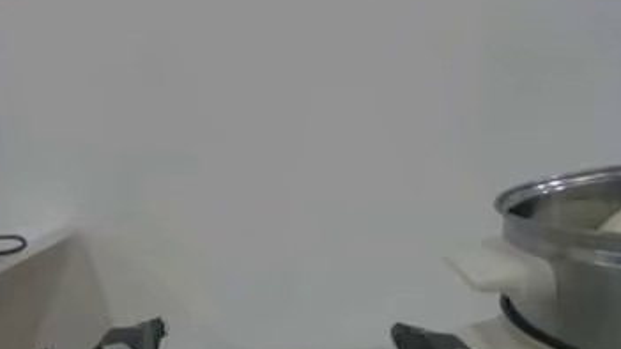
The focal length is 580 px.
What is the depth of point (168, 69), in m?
0.708
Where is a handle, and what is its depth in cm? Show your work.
Position in the image: (496, 268)
Edges: (444, 258), (554, 276)
Apparent size = √((554 - 444)² + (276 - 258)²) = 111 px
Physical size ≈ 7.2 cm
Depth = focal length × physical size / apparent size = 580 × 7.2 / 111 = 37.6 cm
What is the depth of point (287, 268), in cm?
71.5
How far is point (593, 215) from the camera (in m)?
0.472
